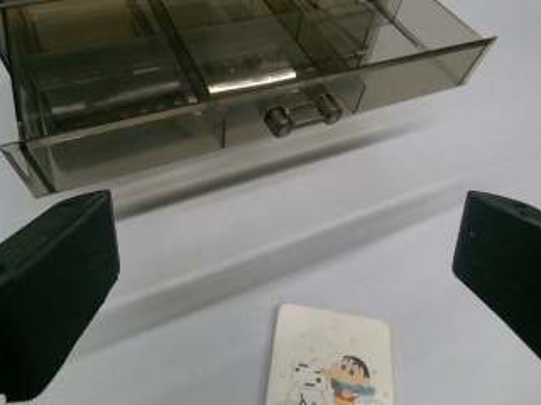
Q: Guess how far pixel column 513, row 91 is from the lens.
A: The camera is separated from pixel column 513, row 91 by 323 millimeters.
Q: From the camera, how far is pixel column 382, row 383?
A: Looking through the camera, pixel column 382, row 383 is about 173 millimeters away.
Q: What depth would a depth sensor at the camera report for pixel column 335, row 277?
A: Pixel column 335, row 277 lies at roughly 205 millimeters from the camera.
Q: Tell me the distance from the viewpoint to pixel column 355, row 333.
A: The distance between the lens and pixel column 355, row 333 is 186 millimeters.
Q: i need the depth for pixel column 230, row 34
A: The distance between the lens and pixel column 230, row 34 is 195 millimeters.
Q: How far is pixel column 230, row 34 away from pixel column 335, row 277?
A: distance from pixel column 230, row 34 to pixel column 335, row 277 is roughly 144 millimeters
